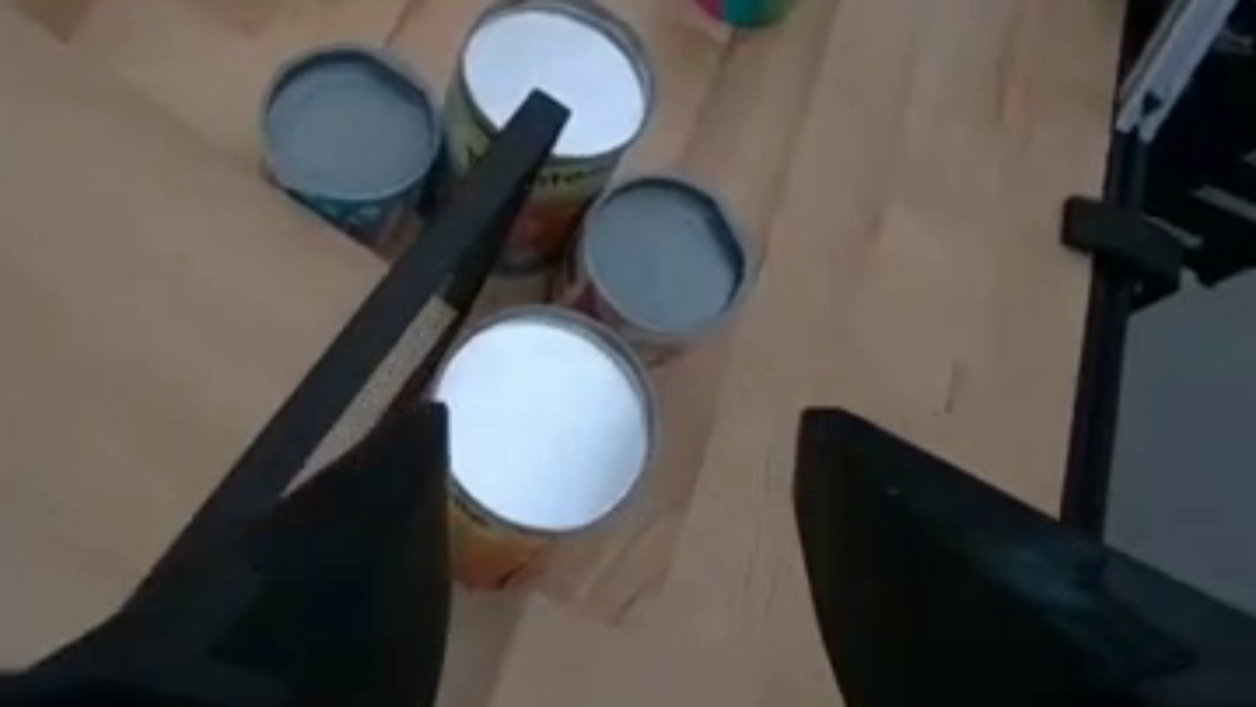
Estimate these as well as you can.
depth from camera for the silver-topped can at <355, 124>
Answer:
~409mm
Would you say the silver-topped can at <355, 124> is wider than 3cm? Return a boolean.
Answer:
true
